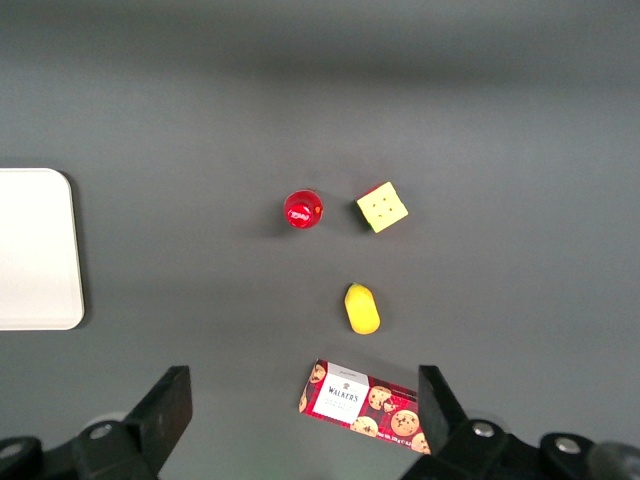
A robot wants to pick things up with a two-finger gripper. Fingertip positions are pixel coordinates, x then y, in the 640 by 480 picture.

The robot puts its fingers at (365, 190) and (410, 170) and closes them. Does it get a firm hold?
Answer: No

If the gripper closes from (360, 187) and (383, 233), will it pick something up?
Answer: Yes

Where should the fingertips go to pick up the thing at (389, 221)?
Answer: [[357, 219], [400, 193]]

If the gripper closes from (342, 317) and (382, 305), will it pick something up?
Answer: Yes

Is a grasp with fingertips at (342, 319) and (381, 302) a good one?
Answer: Yes

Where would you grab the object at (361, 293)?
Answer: [[341, 313], [380, 301]]

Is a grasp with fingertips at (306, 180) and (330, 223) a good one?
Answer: No

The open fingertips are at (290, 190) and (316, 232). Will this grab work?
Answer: Yes

